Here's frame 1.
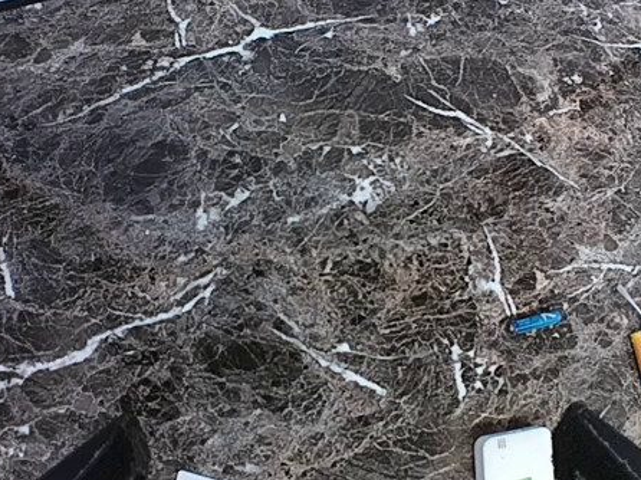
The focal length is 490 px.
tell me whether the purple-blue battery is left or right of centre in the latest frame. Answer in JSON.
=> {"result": "right"}
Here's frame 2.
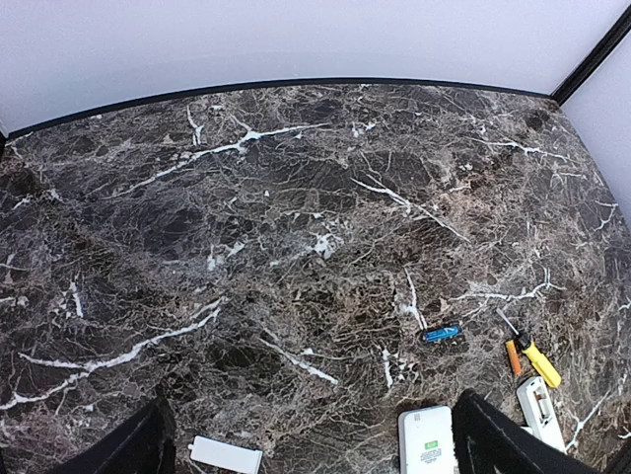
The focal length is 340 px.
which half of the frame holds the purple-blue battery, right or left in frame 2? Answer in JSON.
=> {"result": "right"}
